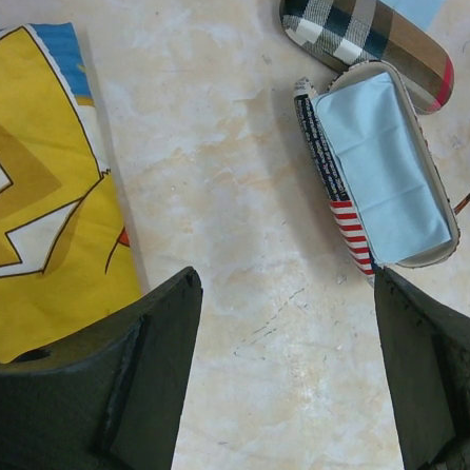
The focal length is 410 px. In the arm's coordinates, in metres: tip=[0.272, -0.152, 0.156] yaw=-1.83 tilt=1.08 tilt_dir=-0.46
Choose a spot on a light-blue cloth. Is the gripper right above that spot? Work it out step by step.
Light-blue cloth: pixel (366, 128)
Going straight down, the gripper lands at: (216, 287)
Error right in the image ~ 0.105 m
Error up in the image ~ 0.121 m
Image right, in the arm's axes = (cos(yaw), sin(yaw)) = (cos(-1.83), sin(-1.83)) = (-0.256, -0.967)
Image up, in the arm's axes = (-sin(yaw), cos(yaw)) = (0.967, -0.256)
Move = error right * image right + error up * image up = 0.105 * (-0.256, -0.967) + 0.121 * (0.967, -0.256) = (0.090, -0.133) m
Target = tip + move = (0.272, -0.152) + (0.090, -0.133) = (0.362, -0.285) m
Distance to move = sqrt(0.090**2 + (-0.133)**2) = 0.161 m
Lined up (within 0.02 m)? 0.161 >= 0.02, so no
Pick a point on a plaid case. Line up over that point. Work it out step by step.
Plaid case: pixel (330, 17)
Going straight down, the gripper lands at: (216, 287)
Error right in the image ~ 0.066 m
Error up in the image ~ 0.190 m
Image right, in the arm's axes = (cos(yaw), sin(yaw)) = (cos(-1.83), sin(-1.83)) = (-0.256, -0.967)
Image up, in the arm's axes = (-sin(yaw), cos(yaw)) = (0.967, -0.256)
Move = error right * image right + error up * image up = 0.066 * (-0.256, -0.967) + 0.190 * (0.967, -0.256) = (0.167, -0.112) m
Target = tip + move = (0.272, -0.152) + (0.167, -0.112) = (0.439, -0.264) m
Distance to move = sqrt(0.167**2 + (-0.112)**2) = 0.201 m
Lined up before the move (within 0.02 m)? 0.201 >= 0.02, so no
